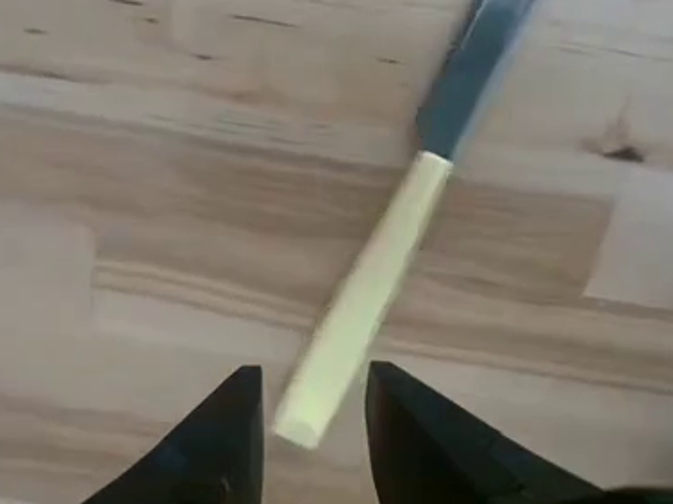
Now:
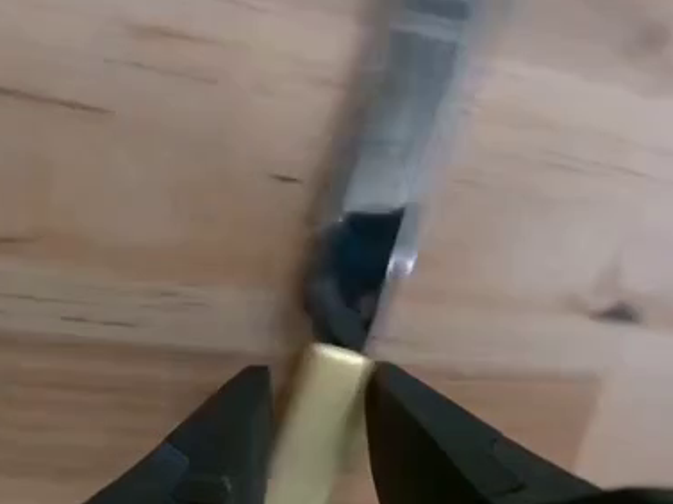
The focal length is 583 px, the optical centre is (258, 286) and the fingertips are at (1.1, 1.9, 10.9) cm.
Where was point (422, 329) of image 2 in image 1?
[485, 156]
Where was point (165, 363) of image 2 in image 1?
[318, 166]
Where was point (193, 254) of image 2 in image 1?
[339, 104]
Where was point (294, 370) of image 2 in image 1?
[398, 175]
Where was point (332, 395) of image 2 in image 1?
[423, 187]
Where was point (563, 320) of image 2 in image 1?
[582, 157]
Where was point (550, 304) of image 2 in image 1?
[572, 145]
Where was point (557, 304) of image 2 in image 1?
[577, 145]
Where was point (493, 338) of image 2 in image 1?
[531, 166]
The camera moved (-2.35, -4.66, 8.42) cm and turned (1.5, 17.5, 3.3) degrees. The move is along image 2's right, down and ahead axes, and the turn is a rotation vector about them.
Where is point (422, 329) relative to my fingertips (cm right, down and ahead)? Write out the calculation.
Same point in image 1: (485, 156)
Lens distortion: small
Without the rotation = (485, 156) rotated by (-1.5, -17.5, -3.3) degrees = (289, 173)
Shift in y = 173 - 329 = -156 px
Pixels from centre = 173 - 286 = -113 px
Depth = (focal length × move down - pixels from centre × move ahead) / shift = (583 × (-4.66) - (-113) × 8.42) / (-156) = (-2716.78 - (-951.46)) / (-156) = -1765.32 / (-156) = 11.3 cm
Right of the camera = (x - centre x) × depth / focal length = (422 - 258) × 11.3 / 583 = 3.2 cm
Down from the camera = (y - centre y) × depth / focal length = (329 - 286) × 11.3 / 583 = 0.8 cm
From the fingertips = (right, down, depth) - fingertips = (3.2, 0.8, 11.3) - (1.1, 1.9, 10.9) = (2.1, -1.1, 0.4) cm
Between the fingers? maybe
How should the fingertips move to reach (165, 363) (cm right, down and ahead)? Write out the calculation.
Same point in image 1: (318, 166)
Lens distortion: small
Without the rotation = (318, 166) rotated by (-1.5, -17.5, -3.3) degrees = (132, 182)
Shift in y = 182 - 363 = -181 px
Pixels from centre = 182 - 286 = -104 px
Depth = (focal length × move down - pixels from centre × move ahead) / shift = (583 × (-4.66) - (-104) × 8.42) / (-181) = (-2716.78 - (-875.68)) / (-181) = -1841.1 / (-181) = 10.2 cm
Right of the camera = (x - centre x) × depth / focal length = (165 - 258) × 10.2 / 583 = -1.6 cm
Down from the camera = (y - centre y) × depth / focal length = (363 - 286) × 10.2 / 583 = 1.3 cm
From the fingertips = (right, down, depth) - fingertips = (-1.6, 1.3, 10.2) - (1.1, 1.9, 10.9) = (-2.7, -0.6, -0.7) cm
Between the fingers? maybe
